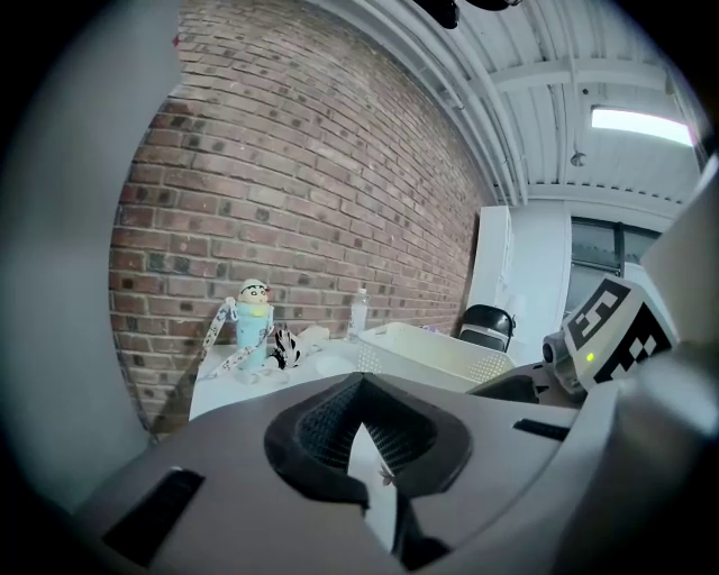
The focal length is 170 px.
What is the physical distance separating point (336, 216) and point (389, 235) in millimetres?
283

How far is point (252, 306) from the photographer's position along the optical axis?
33.6 cm

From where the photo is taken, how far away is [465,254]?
4.462ft

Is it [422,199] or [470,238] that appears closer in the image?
[422,199]

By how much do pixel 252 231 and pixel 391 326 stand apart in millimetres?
506

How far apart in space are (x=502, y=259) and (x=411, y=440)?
171.1cm

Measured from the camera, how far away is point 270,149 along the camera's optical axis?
400mm

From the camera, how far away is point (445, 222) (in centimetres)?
105.6

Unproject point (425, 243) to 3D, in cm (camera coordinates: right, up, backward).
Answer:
(39.2, 28.0, -94.2)

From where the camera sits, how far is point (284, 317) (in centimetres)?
54.1

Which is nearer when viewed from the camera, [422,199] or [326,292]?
[326,292]

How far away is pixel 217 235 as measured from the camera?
0.377 m

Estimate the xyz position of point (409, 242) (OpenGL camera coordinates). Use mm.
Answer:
(267, 256, -853)

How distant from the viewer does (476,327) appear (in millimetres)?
1286

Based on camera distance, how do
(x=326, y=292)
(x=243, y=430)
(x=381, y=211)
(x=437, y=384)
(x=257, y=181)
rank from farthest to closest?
(x=381, y=211), (x=326, y=292), (x=257, y=181), (x=437, y=384), (x=243, y=430)

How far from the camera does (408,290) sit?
36.14 inches

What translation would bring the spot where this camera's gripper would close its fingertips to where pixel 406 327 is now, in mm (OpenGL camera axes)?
(149, -68, -432)

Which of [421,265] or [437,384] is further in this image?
[421,265]

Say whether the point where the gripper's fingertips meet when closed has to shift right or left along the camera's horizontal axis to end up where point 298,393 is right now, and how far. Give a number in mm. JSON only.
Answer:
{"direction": "left", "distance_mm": 38}

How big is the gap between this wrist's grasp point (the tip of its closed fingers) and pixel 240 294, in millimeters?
359

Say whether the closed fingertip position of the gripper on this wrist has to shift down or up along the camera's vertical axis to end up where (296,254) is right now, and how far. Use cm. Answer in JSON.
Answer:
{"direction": "up", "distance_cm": 17.1}

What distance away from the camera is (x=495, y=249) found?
1.249 metres

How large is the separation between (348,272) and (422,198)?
64.3 cm

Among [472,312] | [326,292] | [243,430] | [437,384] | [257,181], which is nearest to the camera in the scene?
[243,430]

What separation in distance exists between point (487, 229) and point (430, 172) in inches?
34.55

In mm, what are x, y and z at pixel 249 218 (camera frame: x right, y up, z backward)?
(-314, 209, -421)

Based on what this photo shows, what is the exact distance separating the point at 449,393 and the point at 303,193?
608 millimetres
